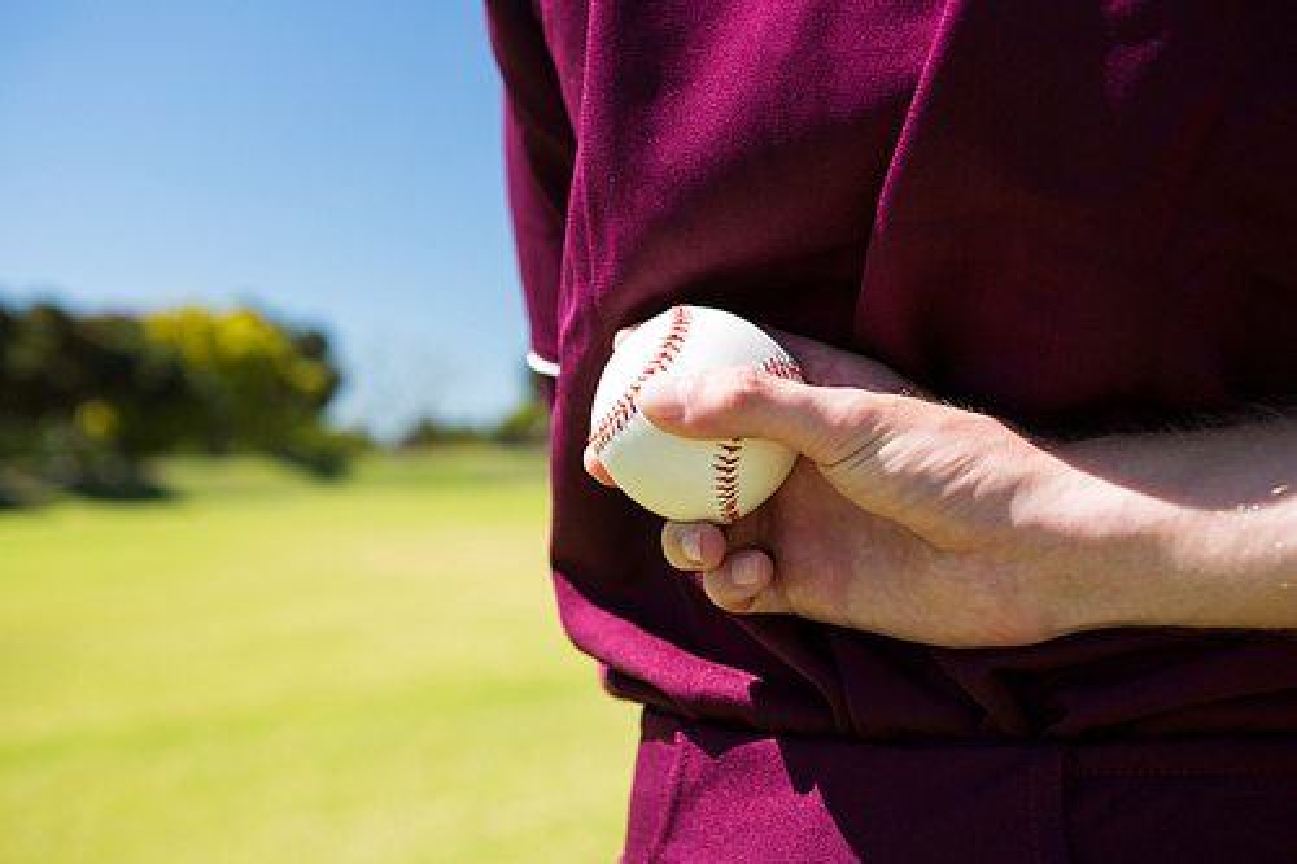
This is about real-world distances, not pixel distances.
[INFO] Euclidean the spot at pixel (997, 294)–the spot at pixel (1282, 556): 107 mm
[INFO] the white baseball at (678, 457) camera depth: 339 mm
[INFO] distance camera to the spot at pixel (1264, 727): 291 mm
[INFO] farther target (the spot at pixel (997, 294), the spot at pixel (808, 328)): the spot at pixel (808, 328)
[INFO] measured depth of the spot at pixel (1282, 556): 275 mm
